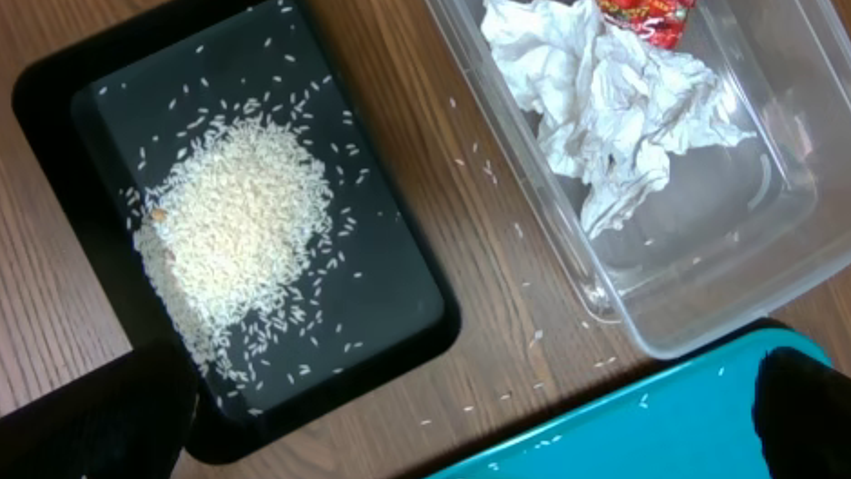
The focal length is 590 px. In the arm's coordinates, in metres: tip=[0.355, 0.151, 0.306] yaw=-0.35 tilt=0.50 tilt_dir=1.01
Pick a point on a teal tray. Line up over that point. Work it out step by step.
Teal tray: pixel (663, 434)
Where the gripper would land: (422, 228)
Gap right in the image ≈ 0.172 m
Gap up in the image ≈ -0.144 m
Image right, in the arm's axes = (cos(yaw), sin(yaw)) = (cos(-0.35), sin(-0.35)) = (0.939, -0.343)
Image up, in the arm's axes = (-sin(yaw), cos(yaw)) = (0.343, 0.939)
Move = gap right × image right + gap up × image up = 0.172 × (0.939, -0.343) + (-0.144) × (0.343, 0.939) = (0.112, -0.194) m
New position = tip + move = (0.355, 0.151) + (0.112, -0.194) = (0.467, -0.043) m
Distance to move = √(0.112² + (-0.194)²) = 0.224 m
Already lined up (within 0.02 m)? 0.224 ≥ 0.02, so no
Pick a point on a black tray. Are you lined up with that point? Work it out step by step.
Black tray: pixel (95, 97)
Where the gripper would land: (422, 228)
Gap right in the image ≈ -0.218 m
Gap up in the image ≈ 0.085 m
Image right, in the arm's axes = (cos(yaw), sin(yaw)) = (cos(-0.35), sin(-0.35)) = (0.939, -0.343)
Image up, in the arm's axes = (-sin(yaw), cos(yaw)) = (0.343, 0.939)
Move = gap right × image right + gap up × image up = -0.218 × (0.939, -0.343) + 0.085 × (0.343, 0.939) = (-0.176, 0.155) m
New position = tip + move = (0.355, 0.151) + (-0.176, 0.155) = (0.179, 0.306) m
Distance to move = √((-0.176)² + 0.155²) = 0.235 m
Lined up (within 0.02 m)? 0.235 ≥ 0.02, so no
